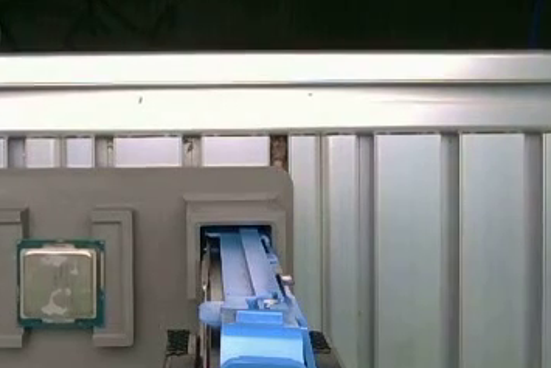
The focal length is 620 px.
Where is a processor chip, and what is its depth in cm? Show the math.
Pixel: (61, 284)
Endpoints: (17, 284), (103, 284)
Span in pixels = 103 - 17 = 86 px
True span: about 3.6 cm
Depth = focal length * true span / span in pixels = 620 * 3.6 / 86 = 26.0 cm
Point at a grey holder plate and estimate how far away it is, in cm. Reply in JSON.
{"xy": [159, 205], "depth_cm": 27.3}
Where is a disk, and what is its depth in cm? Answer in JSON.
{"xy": [252, 315], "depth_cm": 14.6}
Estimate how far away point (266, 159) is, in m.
0.282
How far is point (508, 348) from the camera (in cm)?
28.7
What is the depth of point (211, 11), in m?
1.102
